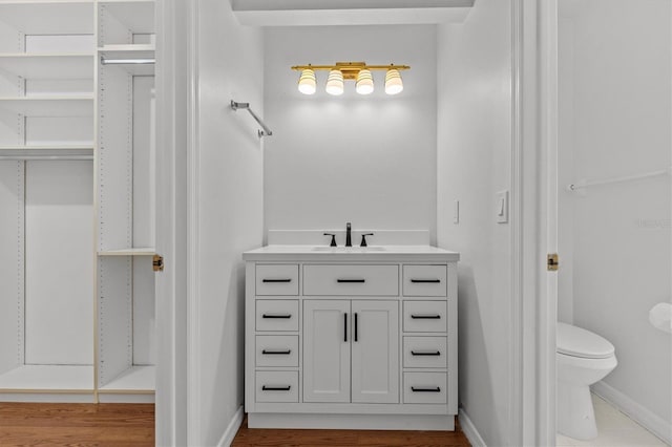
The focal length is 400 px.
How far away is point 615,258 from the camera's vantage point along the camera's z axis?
2252 millimetres

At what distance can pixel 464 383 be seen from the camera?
6.73 feet

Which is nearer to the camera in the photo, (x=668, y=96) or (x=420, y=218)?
(x=668, y=96)

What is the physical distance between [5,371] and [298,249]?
1872 millimetres

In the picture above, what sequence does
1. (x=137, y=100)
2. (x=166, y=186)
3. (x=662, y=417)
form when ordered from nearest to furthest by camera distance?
(x=166, y=186) < (x=662, y=417) < (x=137, y=100)

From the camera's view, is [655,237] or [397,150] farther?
[397,150]

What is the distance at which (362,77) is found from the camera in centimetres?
248

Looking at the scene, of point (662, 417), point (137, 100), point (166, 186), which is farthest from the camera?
point (137, 100)

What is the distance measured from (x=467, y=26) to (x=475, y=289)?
127 centimetres

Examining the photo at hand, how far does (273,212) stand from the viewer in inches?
105

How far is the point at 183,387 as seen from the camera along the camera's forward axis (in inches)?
56.1

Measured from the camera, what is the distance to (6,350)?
2.38 meters

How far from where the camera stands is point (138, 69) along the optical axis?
2.32 meters

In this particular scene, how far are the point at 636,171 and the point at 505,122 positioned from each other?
3.86 feet

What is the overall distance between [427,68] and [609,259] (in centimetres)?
160

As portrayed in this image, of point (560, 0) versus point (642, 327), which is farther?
point (560, 0)

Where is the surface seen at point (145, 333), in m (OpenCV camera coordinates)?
(-1.17, 0.68, 2.48)

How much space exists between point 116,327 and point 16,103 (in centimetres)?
139

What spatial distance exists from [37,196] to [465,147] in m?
2.52

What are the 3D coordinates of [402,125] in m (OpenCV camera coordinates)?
(0.44, -0.65, 2.66)

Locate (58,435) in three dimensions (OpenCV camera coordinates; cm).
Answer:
(-131, 100, 190)

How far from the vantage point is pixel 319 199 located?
8.77 ft

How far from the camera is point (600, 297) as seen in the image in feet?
7.84
